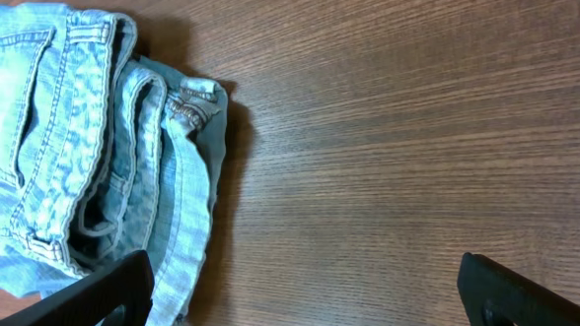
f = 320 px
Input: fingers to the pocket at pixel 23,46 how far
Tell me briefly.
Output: The pocket at pixel 23,46 lies roughly 31.9 centimetres from the fingertips.
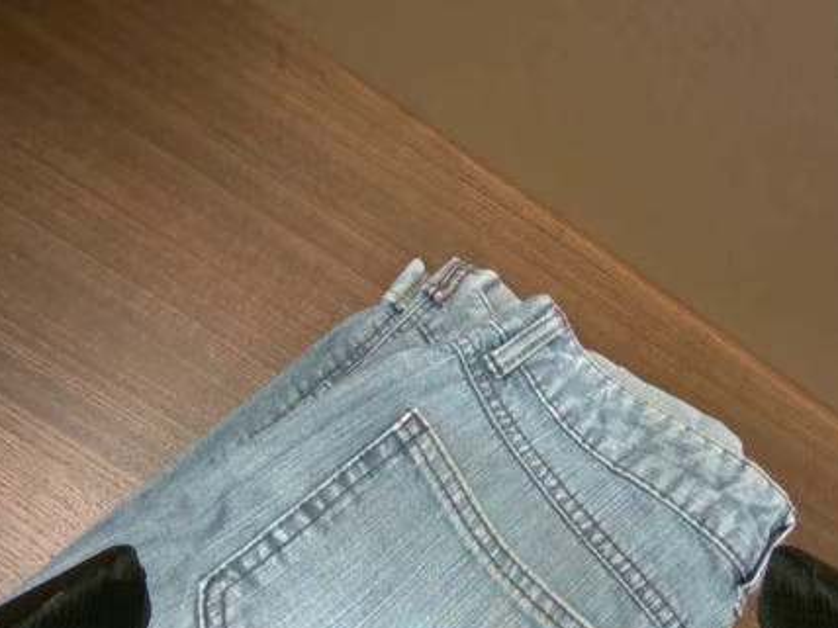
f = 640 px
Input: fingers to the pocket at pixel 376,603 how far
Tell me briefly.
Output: The pocket at pixel 376,603 lies roughly 16.5 centimetres from the fingertips.
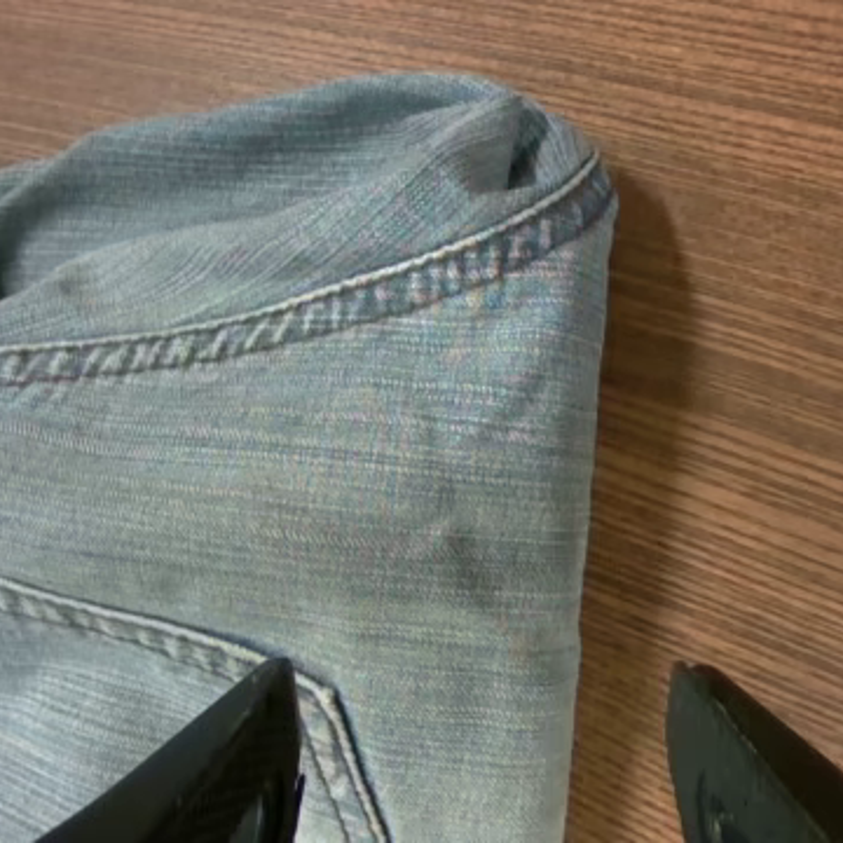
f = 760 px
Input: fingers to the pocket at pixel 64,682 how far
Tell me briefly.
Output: The pocket at pixel 64,682 lies roughly 15.3 centimetres from the fingertips.
